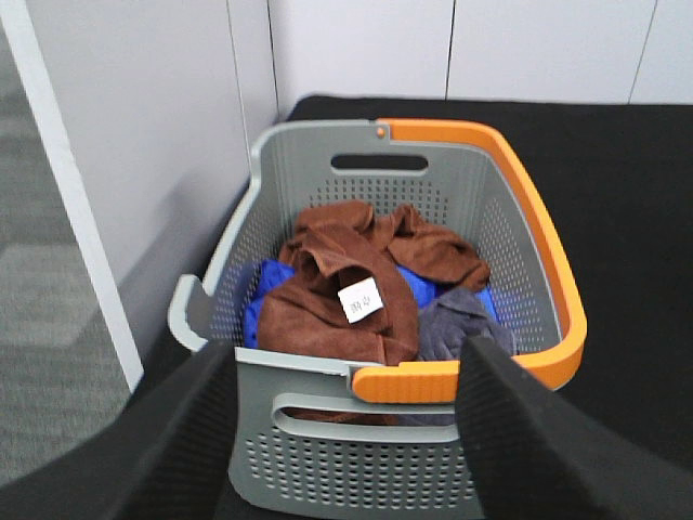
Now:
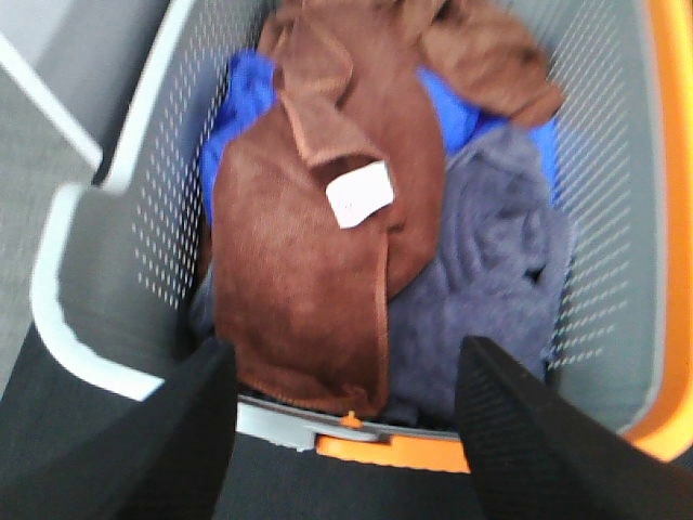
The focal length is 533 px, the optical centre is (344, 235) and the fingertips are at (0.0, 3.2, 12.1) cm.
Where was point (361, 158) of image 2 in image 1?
[359, 270]
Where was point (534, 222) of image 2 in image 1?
[485, 334]
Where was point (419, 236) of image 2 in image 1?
[405, 340]
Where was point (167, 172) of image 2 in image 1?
[226, 313]
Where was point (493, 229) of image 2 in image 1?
[457, 338]
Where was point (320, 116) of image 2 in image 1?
[331, 255]
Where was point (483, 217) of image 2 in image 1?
[448, 332]
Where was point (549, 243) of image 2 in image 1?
[498, 343]
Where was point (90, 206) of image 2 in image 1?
[198, 288]
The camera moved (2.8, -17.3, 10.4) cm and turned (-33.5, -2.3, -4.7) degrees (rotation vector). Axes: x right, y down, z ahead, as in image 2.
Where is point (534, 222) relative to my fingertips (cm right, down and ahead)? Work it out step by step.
Match in image 1: (485, 334)
Lens distortion: small
With the camera's turn undone = (485, 334) rotated by (33.5, 2.3, 4.7) degrees = (523, 22)
Disparity in y = 22 - 222 = -200 px
Pixels from centre = 22 - 235 = -213 px
Depth = (focal length * move down - pixels from centre * move ahead) / disparity = (533 * (-17.3) - (-213) * 10.4) / (-200) = (-9220.9 - (-2215.2)) / (-200) = -7005.7 / (-200) = 35.0 cm
Right of the camera = (x - centre x) * depth / focal length = (534 - 344) * 35.0 / 533 = 12.5 cm
Down from the camera = (y - centre y) * depth / focal length = (222 - 235) * 35.0 / 533 = -0.9 cm
Offset = (right, down, depth) - fingertips = (12.5, -0.9, 35.0) - (0.0, 3.2, 12.1) = (12.5, -4.1, 22.9) cm
Between the fingers? no
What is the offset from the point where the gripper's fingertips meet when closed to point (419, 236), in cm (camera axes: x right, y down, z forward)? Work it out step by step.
Match in image 1: (405, 340)
Lens distortion: small
With the camera's turn undone = (405, 340) rotated by (33.5, 2.3, 4.7) degrees = (436, 22)
Disparity in y = 22 - 236 = -214 px
Pixels from centre = 22 - 235 = -213 px
Depth = (focal length * move down - pixels from centre * move ahead) / disparity = (533 * (-17.3) - (-213) * 10.4) / (-214) = (-9220.9 - (-2215.2)) / (-214) = -7005.7 / (-214) = 32.7 cm
Right of the camera = (x - centre x) * depth / focal length = (419 - 344) * 32.7 / 533 = 4.6 cm
Down from the camera = (y - centre y) * depth / focal length = (236 - 235) * 32.7 / 533 = 0.1 cm
Offset = (right, down, depth) - fingertips = (4.6, 0.1, 32.7) - (0.0, 3.2, 12.1) = (4.6, -3.1, 20.6) cm
Between the fingers? no
